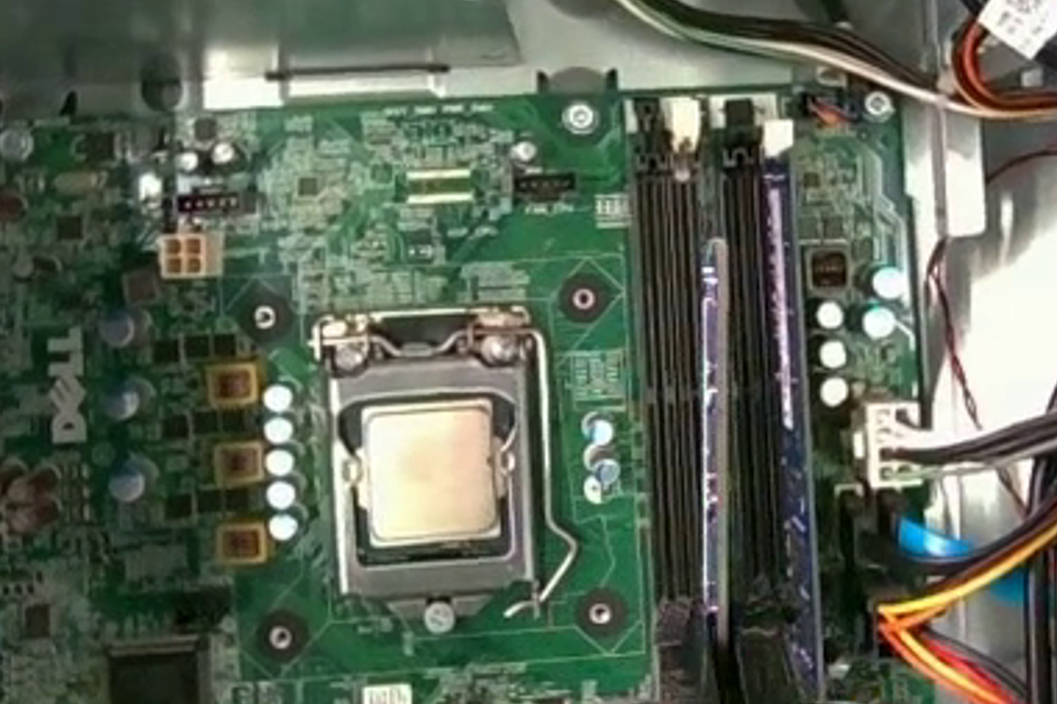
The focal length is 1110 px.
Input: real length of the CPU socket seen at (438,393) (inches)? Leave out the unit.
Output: 3
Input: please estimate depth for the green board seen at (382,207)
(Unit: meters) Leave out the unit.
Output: 0.26
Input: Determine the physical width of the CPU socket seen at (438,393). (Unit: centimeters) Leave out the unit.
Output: 5
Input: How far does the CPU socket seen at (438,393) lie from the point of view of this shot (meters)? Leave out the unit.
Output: 0.26
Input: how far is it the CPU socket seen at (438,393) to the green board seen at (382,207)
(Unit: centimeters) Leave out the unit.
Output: 5
